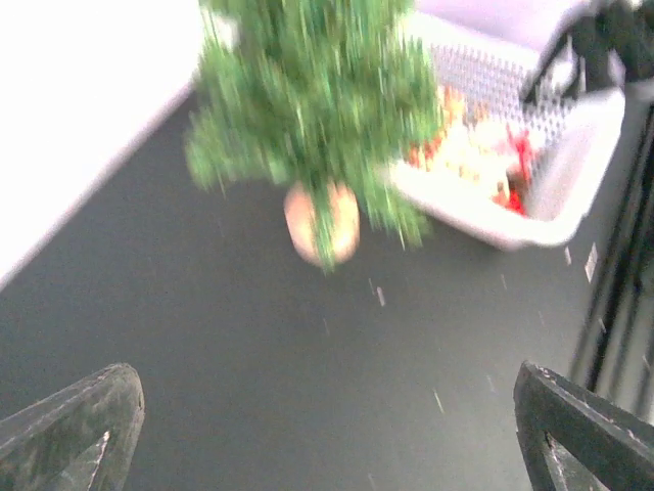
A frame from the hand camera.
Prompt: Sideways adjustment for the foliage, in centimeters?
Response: left: 1.1 centimeters

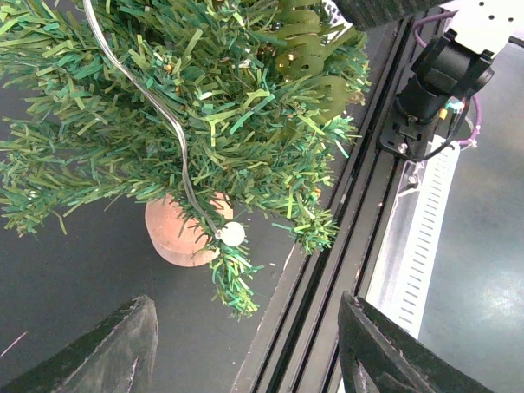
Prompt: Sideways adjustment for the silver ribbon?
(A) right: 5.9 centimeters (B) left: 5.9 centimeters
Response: B

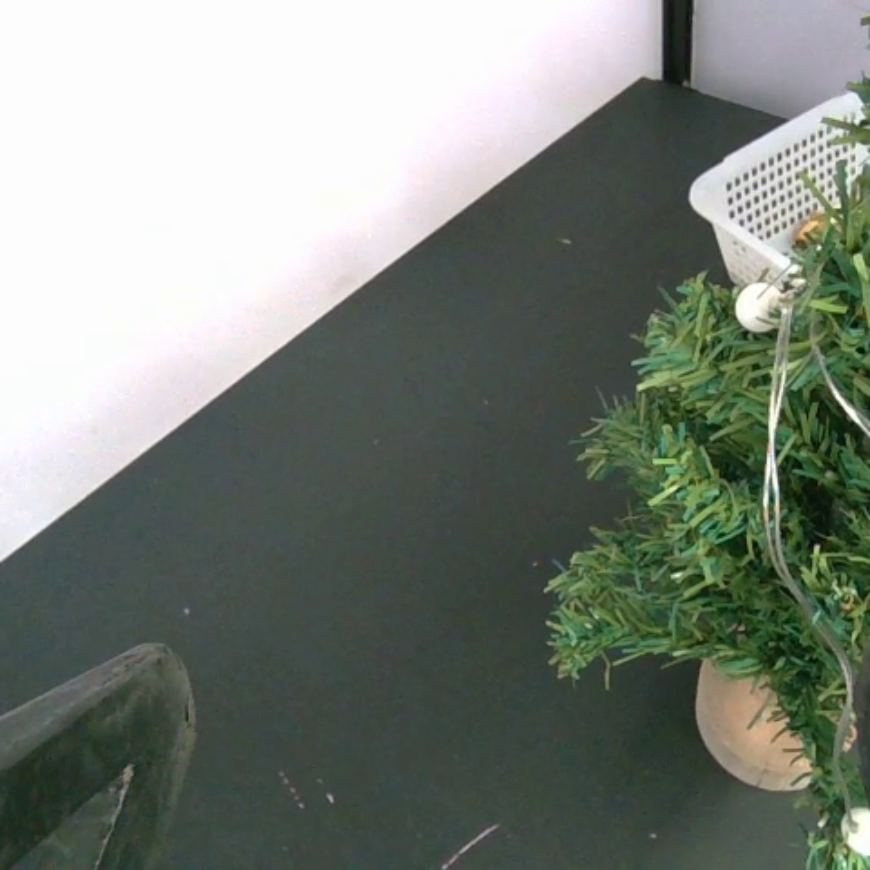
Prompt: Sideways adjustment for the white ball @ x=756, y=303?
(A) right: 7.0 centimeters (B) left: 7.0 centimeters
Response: A

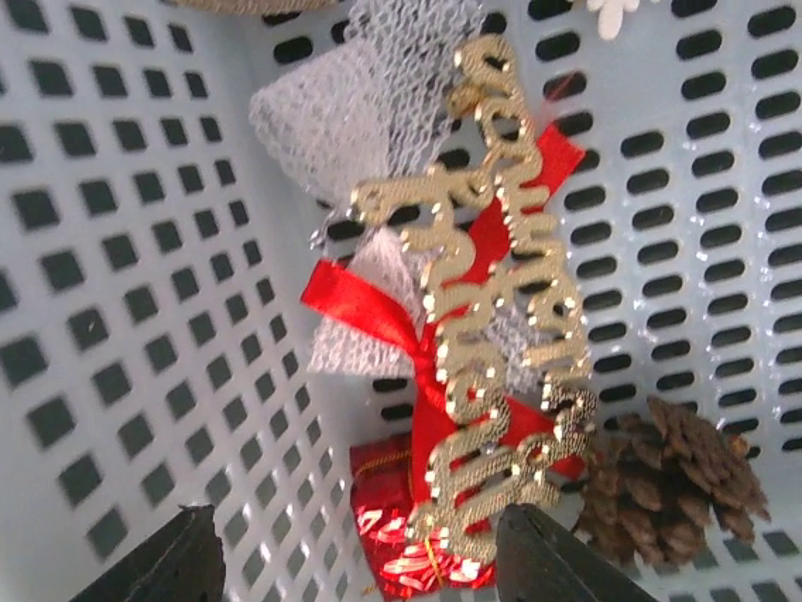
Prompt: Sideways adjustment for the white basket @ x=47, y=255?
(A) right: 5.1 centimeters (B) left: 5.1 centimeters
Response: B

